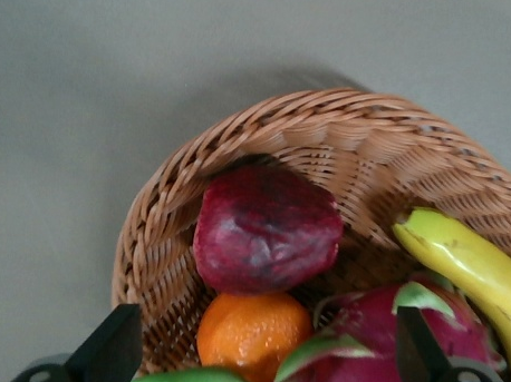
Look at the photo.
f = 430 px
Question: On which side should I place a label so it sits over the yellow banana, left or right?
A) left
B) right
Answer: B

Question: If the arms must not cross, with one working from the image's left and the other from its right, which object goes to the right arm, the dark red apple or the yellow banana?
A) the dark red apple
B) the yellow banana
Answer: B

